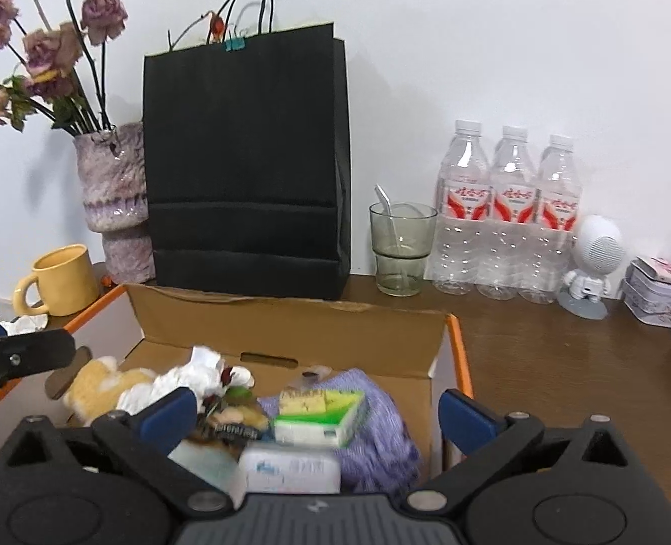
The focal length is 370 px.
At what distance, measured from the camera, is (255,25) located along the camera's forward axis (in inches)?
16.96

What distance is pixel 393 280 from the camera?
18.84 inches

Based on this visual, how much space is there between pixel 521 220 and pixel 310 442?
367 millimetres

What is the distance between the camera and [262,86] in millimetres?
367

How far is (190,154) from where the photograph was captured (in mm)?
411

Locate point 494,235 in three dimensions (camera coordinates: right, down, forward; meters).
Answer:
(0.201, -0.049, 0.442)

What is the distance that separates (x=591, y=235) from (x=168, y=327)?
52.2 centimetres

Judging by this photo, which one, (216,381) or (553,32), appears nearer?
(216,381)

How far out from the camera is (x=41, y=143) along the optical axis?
0.566m

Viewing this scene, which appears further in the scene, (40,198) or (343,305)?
(40,198)

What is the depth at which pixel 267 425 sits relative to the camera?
0.757 ft

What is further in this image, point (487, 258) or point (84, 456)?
point (487, 258)

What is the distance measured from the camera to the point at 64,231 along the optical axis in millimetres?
638

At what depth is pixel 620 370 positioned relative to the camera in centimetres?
32.1

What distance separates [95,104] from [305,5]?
0.344m

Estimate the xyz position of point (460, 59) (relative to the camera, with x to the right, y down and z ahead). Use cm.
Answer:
(16.2, -27.7, 40.7)

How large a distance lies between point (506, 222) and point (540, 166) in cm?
9.6
